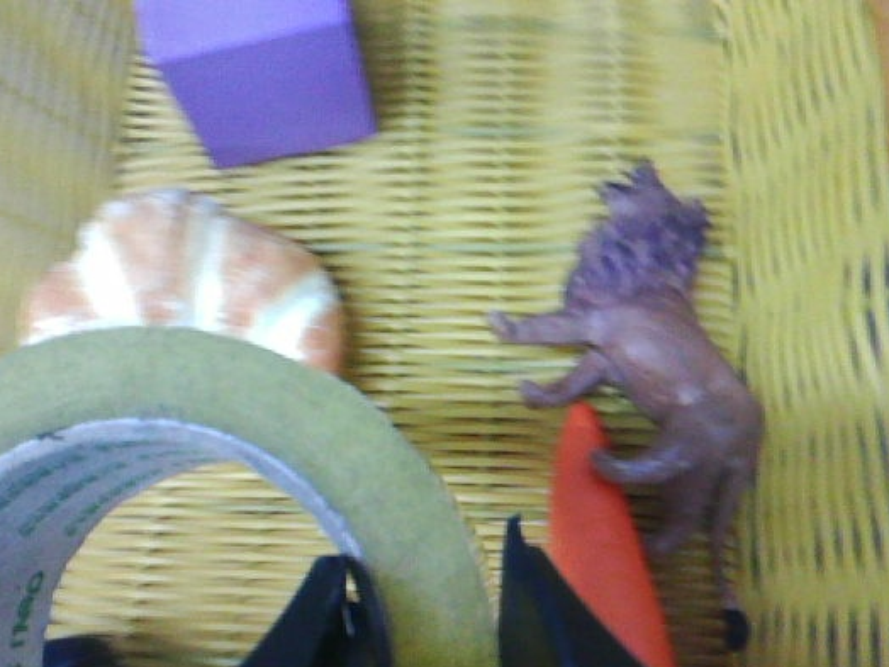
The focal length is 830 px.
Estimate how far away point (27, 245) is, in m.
0.28
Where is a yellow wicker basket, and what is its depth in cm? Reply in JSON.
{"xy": [31, 114], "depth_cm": 28.3}
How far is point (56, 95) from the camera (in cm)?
29.1
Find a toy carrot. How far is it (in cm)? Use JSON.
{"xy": [596, 550], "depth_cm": 22.8}
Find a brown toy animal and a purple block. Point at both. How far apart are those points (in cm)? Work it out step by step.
Brown toy animal: at (626, 309), depth ≈ 24.4 cm
Purple block: at (263, 75), depth ≈ 25.8 cm
Offset across the image ≈ 13.1 cm
Depth offset = 25.8 - 24.4 = 1.4 cm
Straight-line distance = sqrt(offset across the image^2 + depth offset^2) = sqrt(13.1^2 + 1.4^2) = 13.2 cm
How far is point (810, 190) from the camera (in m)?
0.25
